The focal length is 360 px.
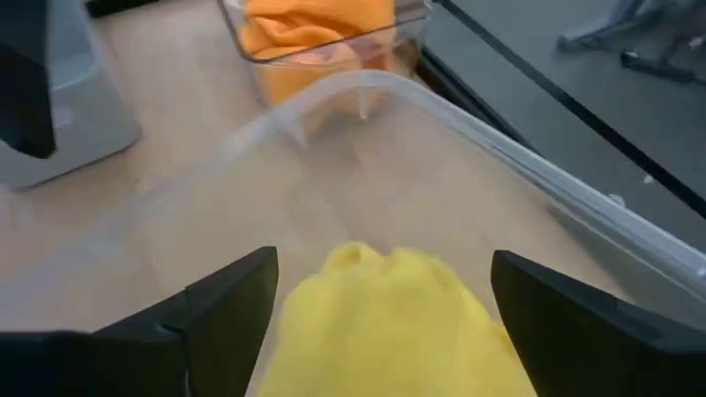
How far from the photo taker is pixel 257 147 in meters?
0.332

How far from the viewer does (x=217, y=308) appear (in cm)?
6.7

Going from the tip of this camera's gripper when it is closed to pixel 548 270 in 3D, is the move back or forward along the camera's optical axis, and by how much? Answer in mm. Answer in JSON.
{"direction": "back", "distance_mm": 21}

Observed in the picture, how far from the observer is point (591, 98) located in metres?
1.604

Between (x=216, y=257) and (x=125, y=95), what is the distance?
0.772 ft

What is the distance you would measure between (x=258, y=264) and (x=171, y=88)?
1.201 ft

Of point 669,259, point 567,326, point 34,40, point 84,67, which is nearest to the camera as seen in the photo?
point 567,326

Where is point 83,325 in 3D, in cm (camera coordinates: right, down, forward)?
(-19.0, 8.8, 24.6)

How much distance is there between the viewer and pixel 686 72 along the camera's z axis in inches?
64.36

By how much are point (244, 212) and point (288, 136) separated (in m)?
0.086

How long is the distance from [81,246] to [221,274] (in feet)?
0.891

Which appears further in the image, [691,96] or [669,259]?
[691,96]

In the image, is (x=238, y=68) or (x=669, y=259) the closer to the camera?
(x=669, y=259)

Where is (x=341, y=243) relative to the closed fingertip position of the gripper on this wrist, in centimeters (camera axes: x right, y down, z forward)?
(-2.2, 1.5, 16.8)

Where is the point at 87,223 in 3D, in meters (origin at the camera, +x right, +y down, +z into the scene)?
(-0.222, 0.019, 0.292)

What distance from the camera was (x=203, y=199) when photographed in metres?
0.302

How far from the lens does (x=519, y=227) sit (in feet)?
0.918

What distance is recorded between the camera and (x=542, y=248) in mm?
269

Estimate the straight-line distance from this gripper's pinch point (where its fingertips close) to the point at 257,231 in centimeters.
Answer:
19.6

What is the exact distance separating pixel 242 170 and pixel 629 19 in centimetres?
223.2

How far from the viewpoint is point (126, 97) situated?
37.6 cm

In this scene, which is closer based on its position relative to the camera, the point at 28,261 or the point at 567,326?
the point at 567,326

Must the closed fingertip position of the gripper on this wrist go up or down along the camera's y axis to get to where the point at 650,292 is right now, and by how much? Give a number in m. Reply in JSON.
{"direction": "down", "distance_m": 0.047}

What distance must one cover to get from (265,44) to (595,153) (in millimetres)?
1538

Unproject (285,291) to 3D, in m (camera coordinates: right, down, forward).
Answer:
(-0.051, 0.066, 0.256)

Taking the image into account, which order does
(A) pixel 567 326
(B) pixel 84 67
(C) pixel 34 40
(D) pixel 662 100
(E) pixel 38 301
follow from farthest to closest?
(D) pixel 662 100 > (B) pixel 84 67 > (E) pixel 38 301 > (C) pixel 34 40 > (A) pixel 567 326

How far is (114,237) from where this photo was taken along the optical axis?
28.4 cm
